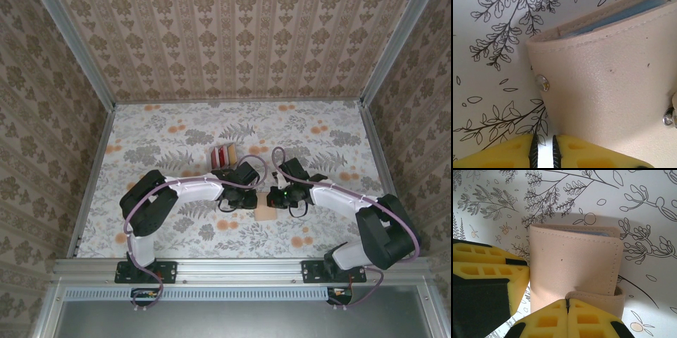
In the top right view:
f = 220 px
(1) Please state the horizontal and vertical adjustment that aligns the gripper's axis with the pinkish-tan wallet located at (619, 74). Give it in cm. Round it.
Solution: right: 3 cm, up: 3 cm
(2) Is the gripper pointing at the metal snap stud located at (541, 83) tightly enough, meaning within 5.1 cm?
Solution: yes
